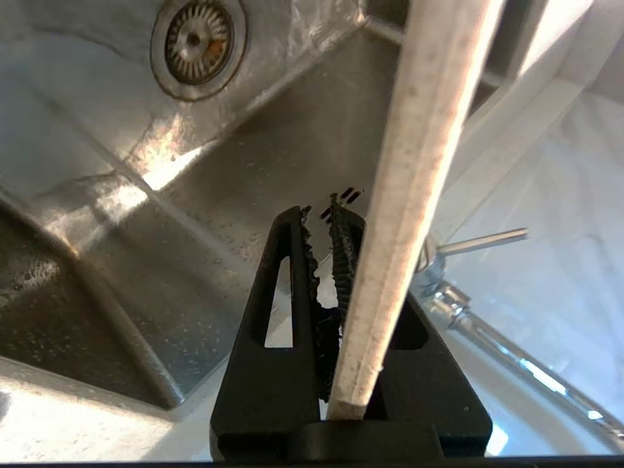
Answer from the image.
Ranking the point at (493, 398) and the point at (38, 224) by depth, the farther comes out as the point at (493, 398).
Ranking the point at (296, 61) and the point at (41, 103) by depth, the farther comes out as the point at (296, 61).
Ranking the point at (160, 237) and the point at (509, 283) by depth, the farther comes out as the point at (509, 283).
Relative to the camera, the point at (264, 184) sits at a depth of 44.8 cm.
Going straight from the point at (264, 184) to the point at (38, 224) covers 22.6 cm.
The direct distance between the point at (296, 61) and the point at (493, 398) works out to 44.3 cm.
